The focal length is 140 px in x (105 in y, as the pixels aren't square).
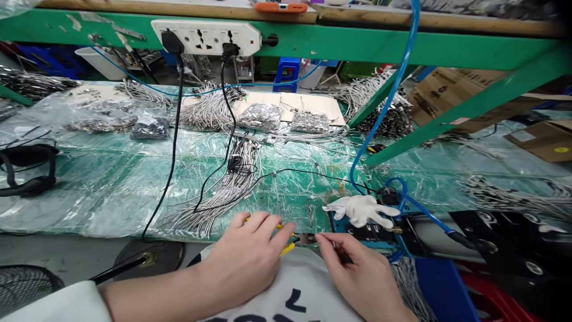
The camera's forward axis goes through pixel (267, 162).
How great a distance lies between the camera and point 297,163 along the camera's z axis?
642 millimetres

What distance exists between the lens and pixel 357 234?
0.443 m

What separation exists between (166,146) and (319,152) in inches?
29.43

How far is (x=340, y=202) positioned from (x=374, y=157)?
372 millimetres

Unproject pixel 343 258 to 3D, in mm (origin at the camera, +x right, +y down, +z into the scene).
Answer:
(114, 191, 211)

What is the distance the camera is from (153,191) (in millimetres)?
553

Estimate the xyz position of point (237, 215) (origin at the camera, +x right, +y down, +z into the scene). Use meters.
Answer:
(-0.044, 0.105, 0.212)

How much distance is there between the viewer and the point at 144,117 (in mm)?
685

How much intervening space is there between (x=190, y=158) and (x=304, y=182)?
0.535 meters

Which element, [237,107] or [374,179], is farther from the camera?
[237,107]

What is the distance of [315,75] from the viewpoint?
2.175 metres

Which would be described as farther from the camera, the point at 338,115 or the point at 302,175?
the point at 338,115

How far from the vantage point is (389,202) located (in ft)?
1.161

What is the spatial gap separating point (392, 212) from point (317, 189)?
0.275 m

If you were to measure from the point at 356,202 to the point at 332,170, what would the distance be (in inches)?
10.63

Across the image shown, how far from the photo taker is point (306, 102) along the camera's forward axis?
3.084ft

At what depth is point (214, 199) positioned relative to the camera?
20.61 inches

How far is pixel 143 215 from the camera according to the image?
0.499 metres

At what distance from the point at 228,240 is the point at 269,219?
0.065m

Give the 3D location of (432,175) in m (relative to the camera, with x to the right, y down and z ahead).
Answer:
(0.785, 0.085, 0.667)

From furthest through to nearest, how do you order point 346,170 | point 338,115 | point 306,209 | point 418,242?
point 338,115, point 346,170, point 306,209, point 418,242

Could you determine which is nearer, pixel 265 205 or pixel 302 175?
pixel 265 205

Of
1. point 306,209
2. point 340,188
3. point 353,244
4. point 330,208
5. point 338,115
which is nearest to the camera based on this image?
point 353,244
